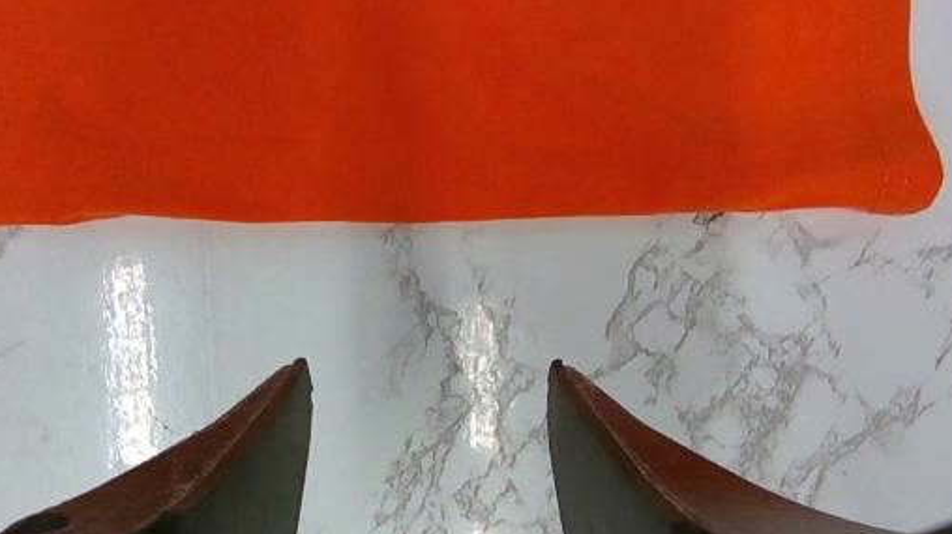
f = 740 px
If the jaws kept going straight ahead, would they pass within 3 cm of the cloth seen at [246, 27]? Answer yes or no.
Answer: No
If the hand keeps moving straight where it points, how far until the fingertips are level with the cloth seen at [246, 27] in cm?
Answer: 11.5
